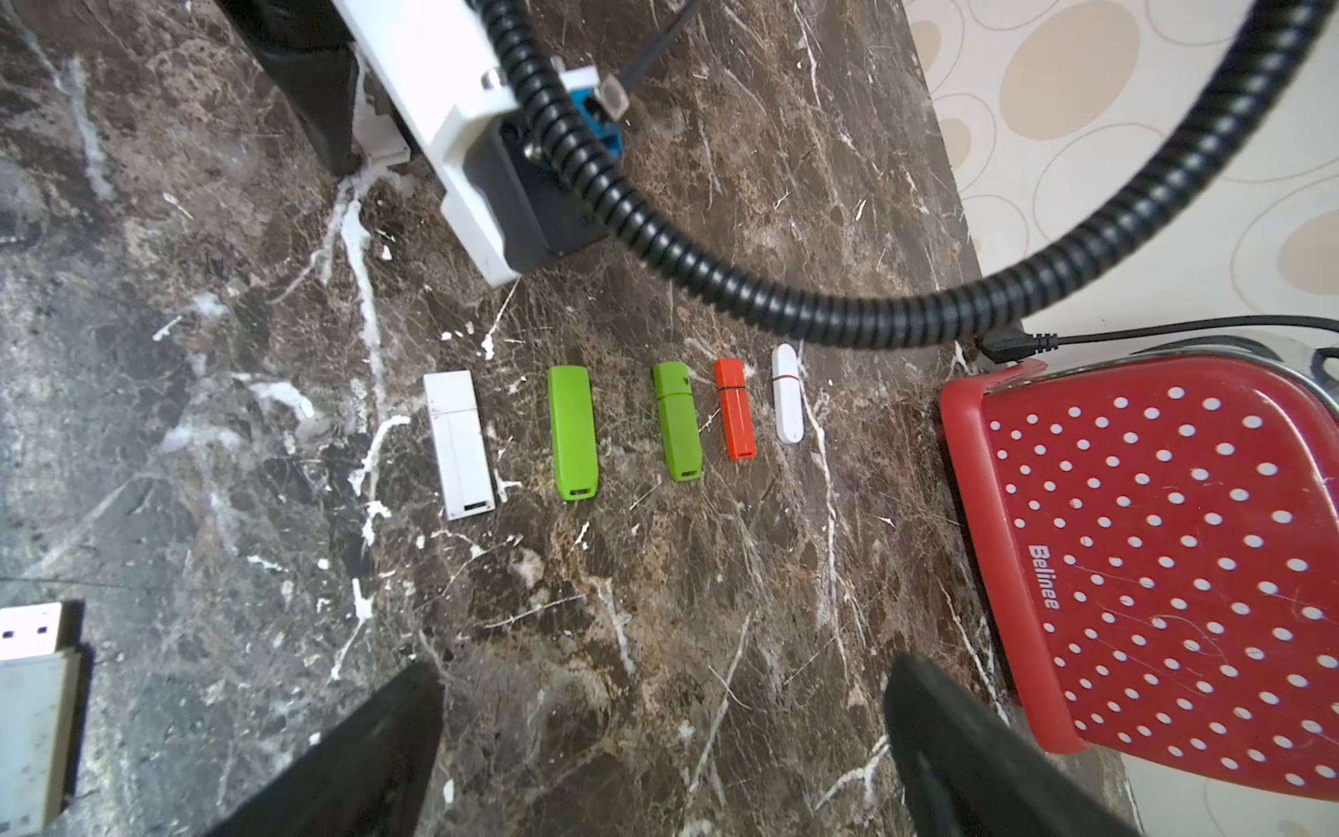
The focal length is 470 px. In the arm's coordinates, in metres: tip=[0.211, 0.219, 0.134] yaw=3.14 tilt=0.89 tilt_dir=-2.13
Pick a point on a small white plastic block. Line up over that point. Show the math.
Small white plastic block: pixel (453, 411)
Going straight down, the gripper lands at: (510, 613)
Gap right in the picture ≈ -0.032 m
Gap up in the picture ≈ 0.075 m
Picture right, in the arm's axes = (cos(yaw), sin(yaw)) = (cos(3.14), sin(3.14)) = (-1.000, 0.002)
Picture up, in the arm's axes = (-sin(yaw), cos(yaw)) = (-0.002, -1.000)
Move = gap right × picture right + gap up × picture up = -0.032 × (-1.000, 0.002) + 0.075 × (-0.002, -1.000) = (0.032, -0.075) m
New position = tip + move = (0.211, 0.219) + (0.032, -0.075) = (0.243, 0.144) m
Length of the move = √(0.032² + (-0.075)²) = 0.082 m
Lined up already (within 0.02 m)? 0.082 ≥ 0.02, so no
